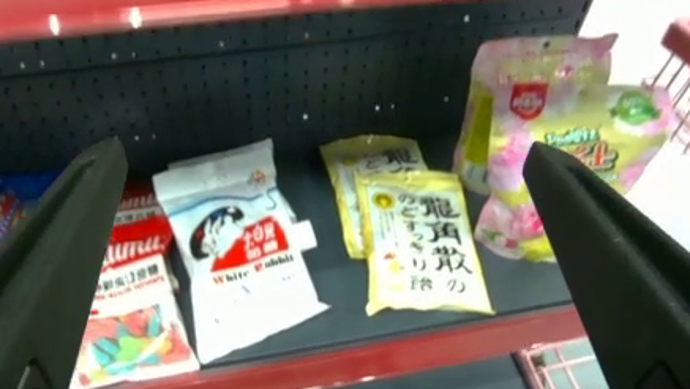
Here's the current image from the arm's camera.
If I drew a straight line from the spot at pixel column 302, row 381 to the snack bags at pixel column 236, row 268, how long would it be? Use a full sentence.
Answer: As the crow flies, the spot at pixel column 302, row 381 to the snack bags at pixel column 236, row 268 is 13.4 cm.
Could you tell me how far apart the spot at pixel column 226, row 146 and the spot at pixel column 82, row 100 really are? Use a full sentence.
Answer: Taking depth into account, the spot at pixel column 226, row 146 and the spot at pixel column 82, row 100 are 18.4 cm apart.
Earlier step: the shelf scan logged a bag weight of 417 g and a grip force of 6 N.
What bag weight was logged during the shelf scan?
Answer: 417 g
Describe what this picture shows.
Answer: Two dark gripper fingers are in front of a dark store shelf with red edges that holds several colorful packaged bags.
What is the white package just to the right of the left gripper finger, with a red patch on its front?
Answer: A bag of White Rabbit candy.
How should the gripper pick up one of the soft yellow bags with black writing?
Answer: Pinch it gently, without crushing it.
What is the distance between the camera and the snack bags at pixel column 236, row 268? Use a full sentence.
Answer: Seen from the camera, the snack bags at pixel column 236, row 268 lies at a depth of 53.8 cm.
